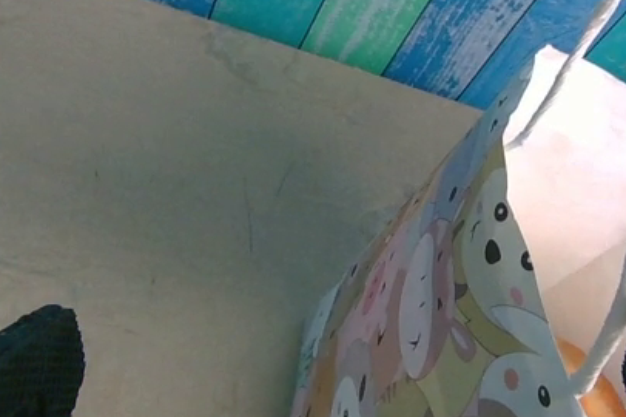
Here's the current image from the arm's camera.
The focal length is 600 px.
Operator: How far is the bag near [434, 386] beyond where the jaws currently end, along the gripper axis? Give it in cm.
Robot: 5.7 centimeters ahead.
Operator: Moving forward 20 centimeters along where it's aimed, does the hand stay short of the round orange bun? True or false?
Robot: false
Operator: To line the hand up with the round orange bun, how far left or right, and how far up or down? Give it in cm.
Robot: The move is 11.2 centimeters right and 16.0 centimeters down.
Operator: What is the lateral distance, with direction, from the gripper tips to the bag? Give it in cm.
Robot: 2.5 centimeters right or so.
